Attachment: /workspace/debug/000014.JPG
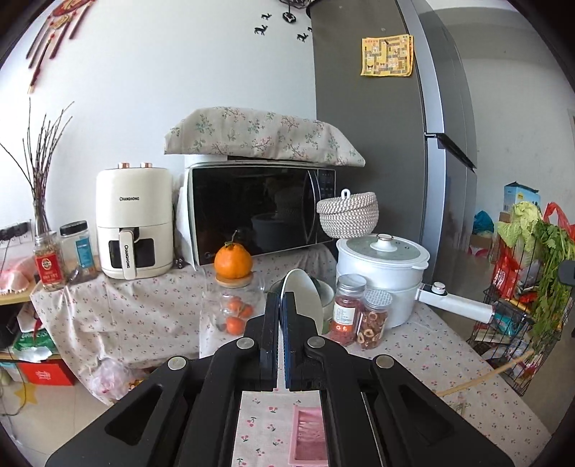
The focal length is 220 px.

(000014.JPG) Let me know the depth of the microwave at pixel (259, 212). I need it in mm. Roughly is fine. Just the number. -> 589
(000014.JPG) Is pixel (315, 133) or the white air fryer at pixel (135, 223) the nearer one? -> white air fryer at pixel (135, 223)
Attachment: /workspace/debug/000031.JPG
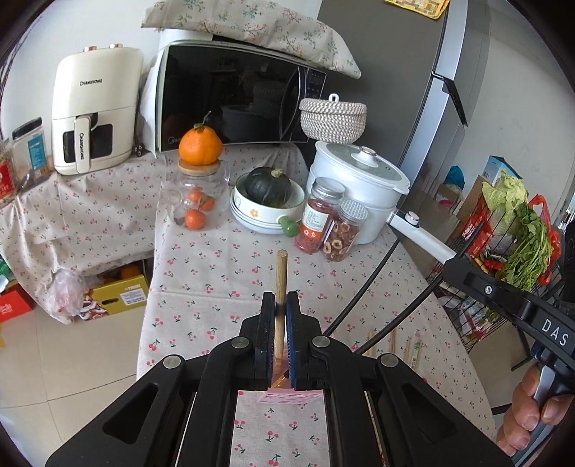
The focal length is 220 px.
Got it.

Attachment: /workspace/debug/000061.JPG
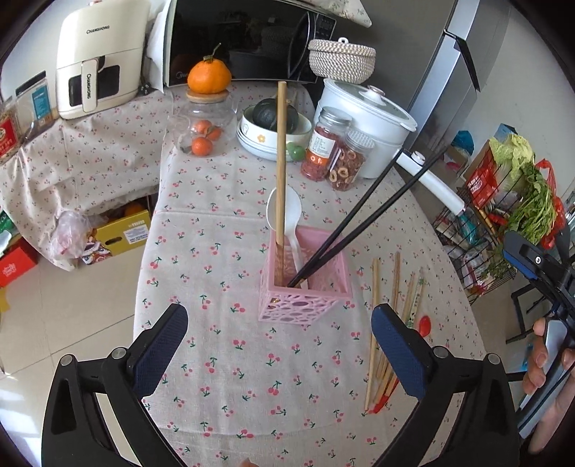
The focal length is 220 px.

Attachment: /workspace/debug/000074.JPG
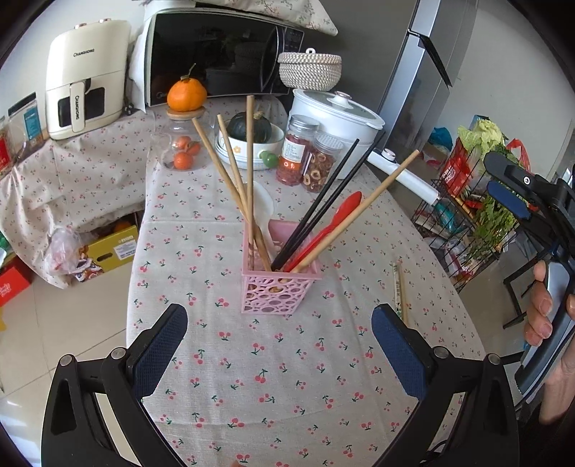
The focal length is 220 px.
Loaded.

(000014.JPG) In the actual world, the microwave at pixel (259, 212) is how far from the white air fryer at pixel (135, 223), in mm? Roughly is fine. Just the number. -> 331
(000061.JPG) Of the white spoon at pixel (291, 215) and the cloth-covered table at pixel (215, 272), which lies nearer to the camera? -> white spoon
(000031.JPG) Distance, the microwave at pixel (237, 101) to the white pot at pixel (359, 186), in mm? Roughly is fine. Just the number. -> 345
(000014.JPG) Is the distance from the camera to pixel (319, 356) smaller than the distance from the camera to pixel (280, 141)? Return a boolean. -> True
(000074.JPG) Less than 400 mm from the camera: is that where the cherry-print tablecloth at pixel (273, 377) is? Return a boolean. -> True
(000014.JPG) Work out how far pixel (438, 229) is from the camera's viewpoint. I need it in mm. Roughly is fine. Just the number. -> 570
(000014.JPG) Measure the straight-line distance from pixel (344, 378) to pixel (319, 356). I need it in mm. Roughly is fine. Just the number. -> 15
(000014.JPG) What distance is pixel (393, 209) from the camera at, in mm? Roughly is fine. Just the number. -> 710
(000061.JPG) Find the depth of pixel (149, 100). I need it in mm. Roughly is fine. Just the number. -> 372
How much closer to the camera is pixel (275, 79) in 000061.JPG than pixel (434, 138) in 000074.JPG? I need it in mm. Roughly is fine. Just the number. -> 1470
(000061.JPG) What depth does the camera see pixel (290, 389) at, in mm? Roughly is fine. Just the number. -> 210
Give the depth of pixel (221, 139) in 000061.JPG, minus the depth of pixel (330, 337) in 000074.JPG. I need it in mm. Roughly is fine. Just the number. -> 181
